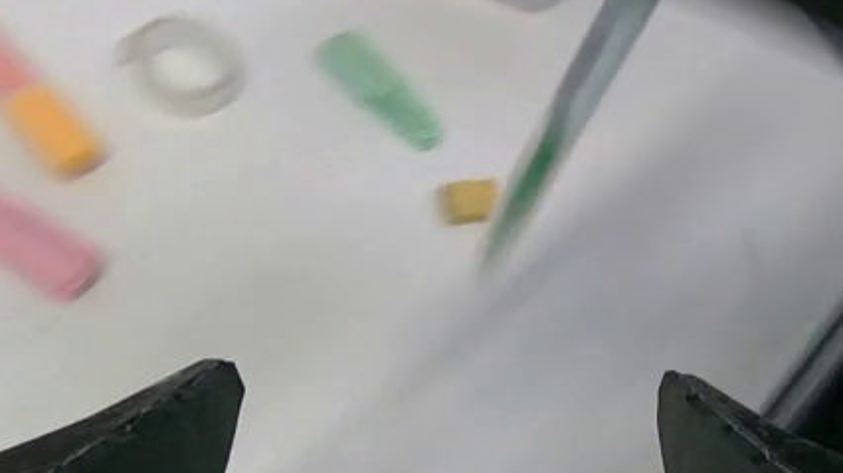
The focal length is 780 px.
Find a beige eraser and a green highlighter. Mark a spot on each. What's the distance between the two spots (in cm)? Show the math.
Beige eraser: pixel (468, 200), depth ≈ 44.7 cm
Green highlighter: pixel (359, 68), depth ≈ 45.3 cm
Difference in the image plane ≈ 10.1 cm
Depth difference = 45.3 - 44.7 = 0.6 cm
Distance = √(difference in the image plane² + depth difference²) = √(10.1² + 0.6²) = 10.1 cm
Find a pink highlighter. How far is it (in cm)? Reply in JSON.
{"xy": [10, 232], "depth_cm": 34.8}
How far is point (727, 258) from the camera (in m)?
0.52
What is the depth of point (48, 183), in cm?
37.2
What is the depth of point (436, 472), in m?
0.39
